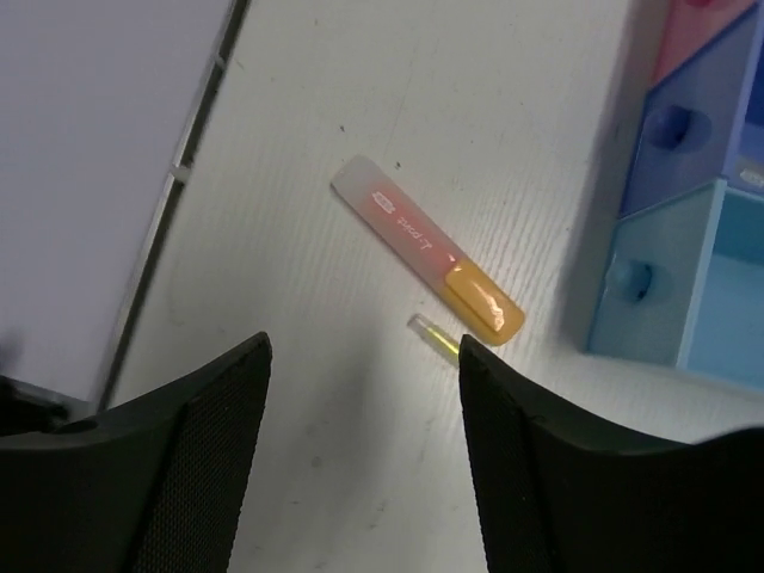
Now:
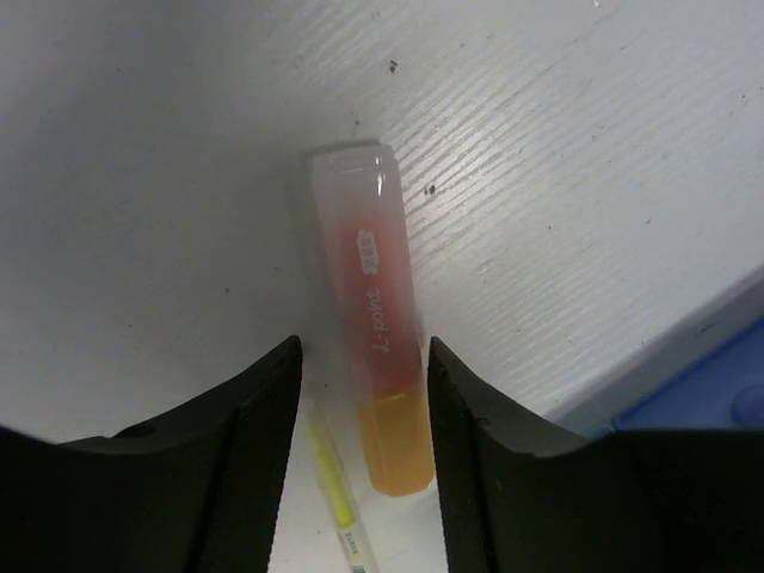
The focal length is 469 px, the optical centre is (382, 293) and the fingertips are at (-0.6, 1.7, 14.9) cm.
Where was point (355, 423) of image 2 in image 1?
[445, 307]
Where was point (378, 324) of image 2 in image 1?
[415, 234]
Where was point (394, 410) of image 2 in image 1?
[462, 276]
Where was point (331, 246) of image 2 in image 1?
[366, 213]
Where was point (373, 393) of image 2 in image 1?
[440, 276]
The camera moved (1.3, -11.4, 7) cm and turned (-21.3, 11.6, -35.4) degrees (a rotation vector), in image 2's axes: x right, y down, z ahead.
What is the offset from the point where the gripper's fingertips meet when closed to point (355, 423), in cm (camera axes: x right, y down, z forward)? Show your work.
Same point in image 1: (445, 307)
Lens distortion: small
Corrected for the turn = (445, 307) rotated by (21.3, -11.6, 35.4) degrees = (389, 145)
Shift in y = 145 - 423 = -278 px
Pixels from centre = 145 - 293 = -148 px
Depth = (focal length * move down - pixels from centre * move ahead) / shift = (469 * (-11.4) - (-148) * 7) / (-278) = (-5346.6 - (-1036)) / (-278) = -4310.6 / (-278) = 15.5 cm
Right of the camera = (x - centre x) * depth / focal length = (355 - 382) * 15.5 / 469 = -0.9 cm
Down from the camera = (y - centre y) * depth / focal length = (423 - 293) * 15.5 / 469 = 4.3 cm
Offset = (right, down, depth) - fingertips = (-0.9, 4.3, 15.5) - (-0.6, 1.7, 14.9) = (-0.3, 2.6, 0.6) cm
If I closed now, would that point be between the fingertips? no
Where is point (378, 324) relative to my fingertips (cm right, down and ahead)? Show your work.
Same point in image 1: (415, 234)
Lens distortion: small
Corrected for the turn = (415, 234) rotated by (21.3, -11.6, 35.4) degrees = (412, 56)
Shift in y = 56 - 324 = -268 px
Pixels from centre = 56 - 293 = -237 px
Depth = (focal length * move down - pixels from centre * move ahead) / shift = (469 * (-11.4) - (-237) * 7) / (-268) = (-5346.6 - (-1659)) / (-268) = -3687.6 / (-268) = 13.8 cm
Right of the camera = (x - centre x) * depth / focal length = (378 - 382) * 13.8 / 469 = -0.1 cm
Down from the camera = (y - centre y) * depth / focal length = (324 - 293) * 13.8 / 469 = 0.9 cm
Offset = (right, down, depth) - fingertips = (-0.1, 0.9, 13.8) - (-0.6, 1.7, 14.9) = (0.5, -0.8, -1.1) cm
If I closed now, would that point be between the fingertips? maybe
